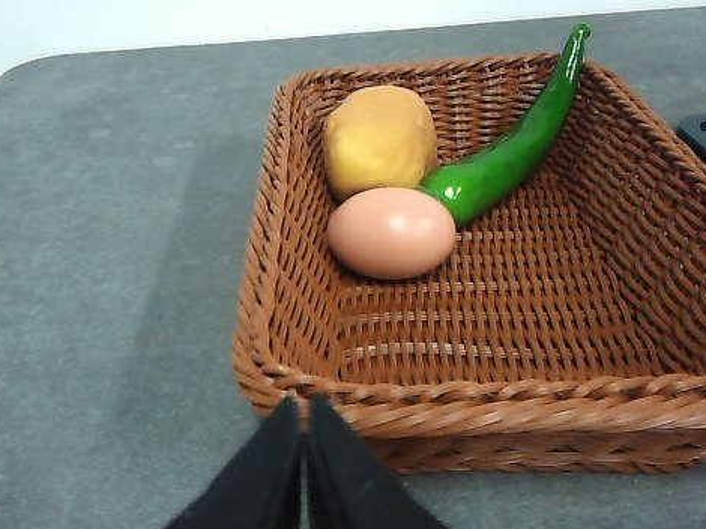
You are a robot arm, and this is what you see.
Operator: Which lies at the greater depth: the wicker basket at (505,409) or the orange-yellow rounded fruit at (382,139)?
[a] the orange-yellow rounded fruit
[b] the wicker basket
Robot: a
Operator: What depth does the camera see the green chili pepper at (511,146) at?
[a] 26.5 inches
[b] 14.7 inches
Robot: b
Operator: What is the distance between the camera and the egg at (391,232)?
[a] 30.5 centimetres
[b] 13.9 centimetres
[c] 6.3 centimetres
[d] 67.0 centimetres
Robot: a
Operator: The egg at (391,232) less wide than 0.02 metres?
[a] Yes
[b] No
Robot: b
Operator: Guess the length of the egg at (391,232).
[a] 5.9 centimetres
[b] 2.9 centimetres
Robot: a
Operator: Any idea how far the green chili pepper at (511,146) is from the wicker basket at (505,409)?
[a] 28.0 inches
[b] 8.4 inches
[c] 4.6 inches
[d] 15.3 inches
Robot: b
